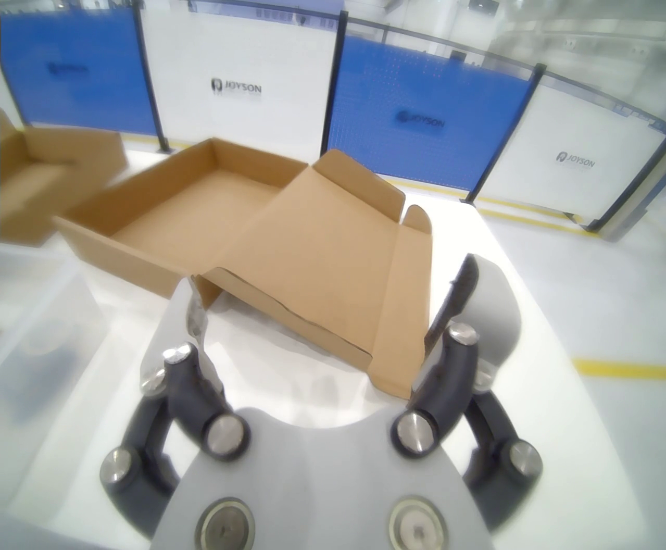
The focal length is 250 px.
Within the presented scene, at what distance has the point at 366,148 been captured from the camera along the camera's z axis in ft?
7.146

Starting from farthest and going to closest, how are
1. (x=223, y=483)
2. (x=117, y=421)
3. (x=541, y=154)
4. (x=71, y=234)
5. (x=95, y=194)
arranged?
(x=541, y=154) → (x=95, y=194) → (x=71, y=234) → (x=117, y=421) → (x=223, y=483)

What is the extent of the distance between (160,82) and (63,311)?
2.563m

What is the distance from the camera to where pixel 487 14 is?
1498mm

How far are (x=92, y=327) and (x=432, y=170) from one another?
260.5 cm

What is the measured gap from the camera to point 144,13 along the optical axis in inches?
59.02

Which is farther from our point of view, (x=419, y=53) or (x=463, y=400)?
(x=419, y=53)

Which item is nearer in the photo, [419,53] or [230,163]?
[230,163]

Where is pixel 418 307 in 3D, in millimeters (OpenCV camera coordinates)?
(117, 45, 352)

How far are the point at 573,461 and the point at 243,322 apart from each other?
393mm

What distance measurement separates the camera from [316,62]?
1735mm

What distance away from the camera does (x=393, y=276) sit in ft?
1.225

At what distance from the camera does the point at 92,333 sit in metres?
0.248

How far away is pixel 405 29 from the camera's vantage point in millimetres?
1581

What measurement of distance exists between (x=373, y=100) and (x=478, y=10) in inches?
35.04

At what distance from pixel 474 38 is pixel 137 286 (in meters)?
2.460

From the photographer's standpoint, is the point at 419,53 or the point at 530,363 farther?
the point at 419,53

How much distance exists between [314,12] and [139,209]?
2039 mm

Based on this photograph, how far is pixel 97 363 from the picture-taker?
0.237m

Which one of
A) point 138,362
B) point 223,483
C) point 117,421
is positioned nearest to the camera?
point 223,483

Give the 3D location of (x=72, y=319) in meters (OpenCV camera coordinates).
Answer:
(-0.238, 0.041, 0.210)

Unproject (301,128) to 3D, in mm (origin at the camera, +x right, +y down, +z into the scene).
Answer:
(-277, -1250, 2072)

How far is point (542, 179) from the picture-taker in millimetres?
2375
